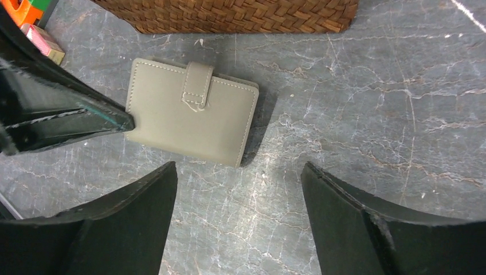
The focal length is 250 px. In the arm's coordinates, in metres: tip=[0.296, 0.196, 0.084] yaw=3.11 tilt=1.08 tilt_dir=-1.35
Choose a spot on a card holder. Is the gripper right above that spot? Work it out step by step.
Card holder: at (191, 106)
Going straight down, the gripper lands at: (278, 168)
Gap right in the picture ~ -0.057 m
Gap up in the picture ~ 0.050 m
Picture right, in the arm's axes = (cos(yaw), sin(yaw)) = (cos(3.11), sin(3.11)) = (-1.000, 0.032)
Picture up, in the arm's axes = (-sin(yaw), cos(yaw)) = (-0.032, -1.000)
Move = gap right * picture right + gap up * picture up = -0.057 * (-1.000, 0.032) + 0.050 * (-0.032, -1.000) = (0.055, -0.052) m
Target = tip + move = (0.296, 0.196) + (0.055, -0.052) = (0.351, 0.144) m
Length of the move = sqrt(0.055**2 + (-0.052)**2) = 0.076 m
Lined up (within 0.02 m)? 0.076 >= 0.02, so no
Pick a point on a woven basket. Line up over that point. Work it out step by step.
Woven basket: at (157, 16)
Going straight down, the gripper lands at: (278, 168)
Gap right in the picture ~ -0.111 m
Gap up in the picture ~ 0.154 m
Picture right, in the arm's axes = (cos(yaw), sin(yaw)) = (cos(3.11), sin(3.11)) = (-1.000, 0.032)
Picture up, in the arm's axes = (-sin(yaw), cos(yaw)) = (-0.032, -1.000)
Move = gap right * picture right + gap up * picture up = -0.111 * (-1.000, 0.032) + 0.154 * (-0.032, -1.000) = (0.106, -0.158) m
Target = tip + move = (0.296, 0.196) + (0.106, -0.158) = (0.402, 0.038) m
Length of the move = sqrt(0.106**2 + (-0.158)**2) = 0.190 m
Already lined up (within 0.02 m)? 0.190 >= 0.02, so no
